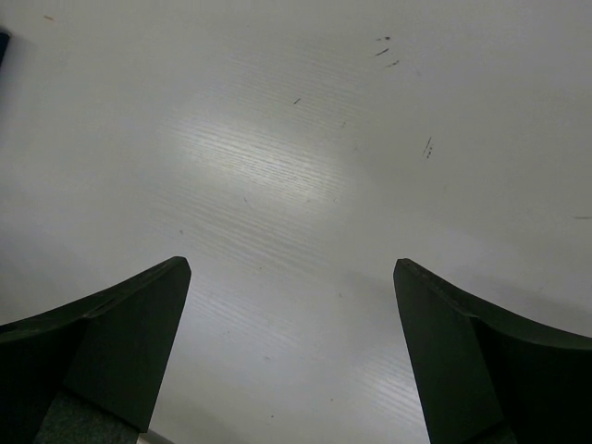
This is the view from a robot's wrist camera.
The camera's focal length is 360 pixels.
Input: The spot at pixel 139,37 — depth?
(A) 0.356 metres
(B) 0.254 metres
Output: (A)
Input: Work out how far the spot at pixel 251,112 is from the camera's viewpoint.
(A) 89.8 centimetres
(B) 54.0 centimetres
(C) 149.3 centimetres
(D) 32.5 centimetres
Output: (D)
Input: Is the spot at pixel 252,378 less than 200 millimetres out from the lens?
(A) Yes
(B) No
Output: (B)
